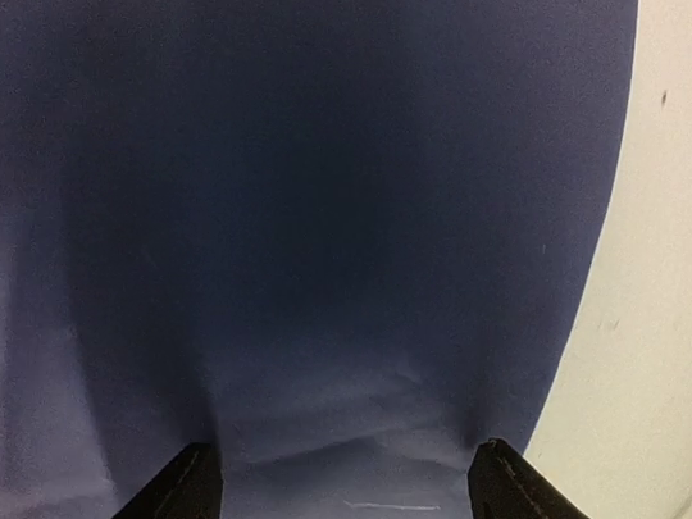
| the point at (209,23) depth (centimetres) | 8.4 |
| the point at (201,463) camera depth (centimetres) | 8.2 |
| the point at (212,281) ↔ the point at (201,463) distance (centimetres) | 3.9 |
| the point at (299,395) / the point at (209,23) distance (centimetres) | 8.7 |
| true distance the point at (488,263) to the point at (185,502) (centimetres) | 8.2 |
